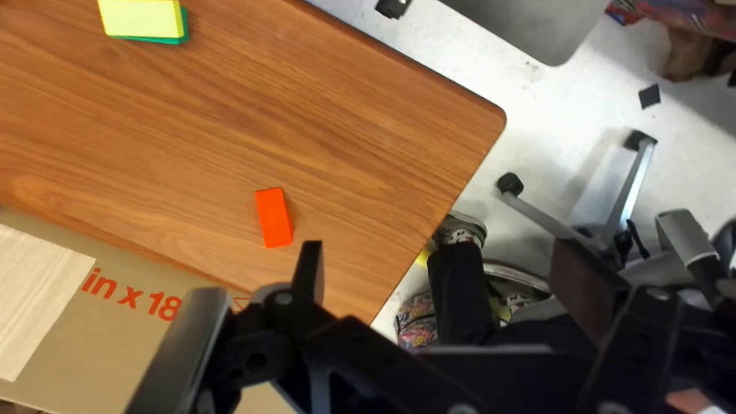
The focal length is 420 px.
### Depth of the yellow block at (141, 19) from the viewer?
14 inches.

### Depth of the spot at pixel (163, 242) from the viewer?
20 inches.

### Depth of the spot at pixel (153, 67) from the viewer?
16 inches.

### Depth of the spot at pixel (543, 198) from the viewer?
51 inches.

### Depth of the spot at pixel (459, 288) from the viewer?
43 inches.

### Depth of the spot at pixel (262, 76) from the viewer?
16 inches.

